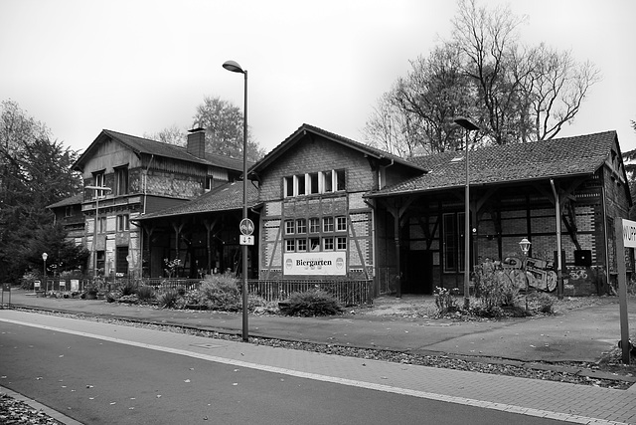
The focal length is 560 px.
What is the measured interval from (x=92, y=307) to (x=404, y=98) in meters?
27.8

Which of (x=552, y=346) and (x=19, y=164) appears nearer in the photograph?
(x=552, y=346)

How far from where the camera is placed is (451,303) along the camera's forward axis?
17422mm

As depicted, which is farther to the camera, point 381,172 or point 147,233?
point 147,233

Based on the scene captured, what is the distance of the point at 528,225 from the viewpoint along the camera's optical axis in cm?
2412

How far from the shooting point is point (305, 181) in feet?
94.7

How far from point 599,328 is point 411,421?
9084 mm

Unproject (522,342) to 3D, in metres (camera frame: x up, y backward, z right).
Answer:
(-2.68, -11.60, 4.20)

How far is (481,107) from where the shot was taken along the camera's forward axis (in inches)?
1590

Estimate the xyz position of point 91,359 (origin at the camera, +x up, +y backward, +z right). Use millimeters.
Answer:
(-2742, -10516, -4215)

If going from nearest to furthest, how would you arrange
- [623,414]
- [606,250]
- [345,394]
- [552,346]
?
1. [623,414]
2. [345,394]
3. [552,346]
4. [606,250]

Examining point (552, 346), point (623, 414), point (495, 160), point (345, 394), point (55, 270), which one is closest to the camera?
point (623, 414)

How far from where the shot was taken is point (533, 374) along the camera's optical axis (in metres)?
8.99

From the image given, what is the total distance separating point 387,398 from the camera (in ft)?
23.8

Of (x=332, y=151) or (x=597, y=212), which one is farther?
(x=332, y=151)

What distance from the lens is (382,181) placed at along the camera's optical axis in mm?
26500

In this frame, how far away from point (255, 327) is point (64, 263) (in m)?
31.2

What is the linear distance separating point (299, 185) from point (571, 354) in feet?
66.8

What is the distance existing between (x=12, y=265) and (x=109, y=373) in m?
46.3

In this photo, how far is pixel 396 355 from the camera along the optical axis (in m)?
11.1

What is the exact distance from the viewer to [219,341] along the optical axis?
13.3 meters

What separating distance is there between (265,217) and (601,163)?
639 inches

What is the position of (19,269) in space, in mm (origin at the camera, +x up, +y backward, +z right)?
(-4883, -48625, -25745)
